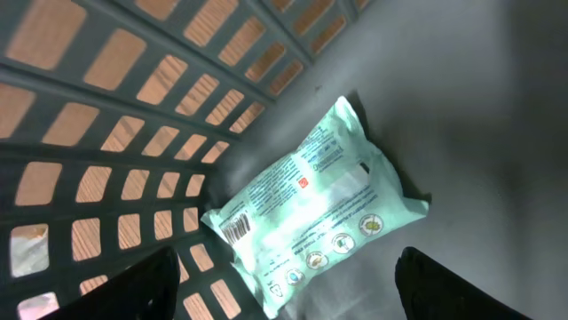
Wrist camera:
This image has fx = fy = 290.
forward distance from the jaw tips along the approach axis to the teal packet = 65 millimeters
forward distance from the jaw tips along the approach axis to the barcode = 79 millimeters
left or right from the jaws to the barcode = left
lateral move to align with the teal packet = right by 21 millimeters
